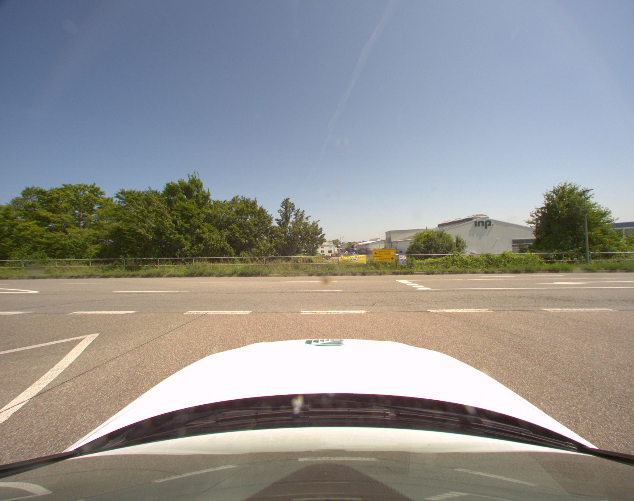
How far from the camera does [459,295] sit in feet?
25.6

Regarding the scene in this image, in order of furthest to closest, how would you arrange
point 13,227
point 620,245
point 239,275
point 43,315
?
point 13,227 → point 620,245 → point 239,275 → point 43,315

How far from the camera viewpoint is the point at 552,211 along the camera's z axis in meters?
19.9

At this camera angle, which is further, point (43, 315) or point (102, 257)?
point (102, 257)

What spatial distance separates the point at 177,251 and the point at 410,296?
67.3ft

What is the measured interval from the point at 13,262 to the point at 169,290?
78.6 feet

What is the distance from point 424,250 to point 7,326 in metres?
32.2

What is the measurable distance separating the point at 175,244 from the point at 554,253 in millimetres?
32065

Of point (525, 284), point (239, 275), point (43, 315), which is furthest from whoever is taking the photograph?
point (239, 275)

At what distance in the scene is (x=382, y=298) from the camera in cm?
751

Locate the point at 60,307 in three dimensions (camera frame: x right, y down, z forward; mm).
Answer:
(-7595, 1676, 6899)

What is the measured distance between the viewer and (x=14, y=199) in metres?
24.1

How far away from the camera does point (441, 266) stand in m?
18.7

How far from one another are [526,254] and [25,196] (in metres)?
47.6

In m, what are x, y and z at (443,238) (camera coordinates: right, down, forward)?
(15.67, -1.29, 30.46)

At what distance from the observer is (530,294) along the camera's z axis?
25.5 feet

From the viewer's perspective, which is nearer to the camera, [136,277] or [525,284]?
[525,284]

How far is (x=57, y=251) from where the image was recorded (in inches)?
893

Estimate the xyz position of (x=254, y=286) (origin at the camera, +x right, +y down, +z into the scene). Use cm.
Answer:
(-299, 167, 1063)

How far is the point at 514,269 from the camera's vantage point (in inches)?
631

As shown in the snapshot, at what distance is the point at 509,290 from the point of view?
8.67 metres

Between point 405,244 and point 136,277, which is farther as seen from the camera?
point 405,244

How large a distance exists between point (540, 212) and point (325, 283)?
23426mm
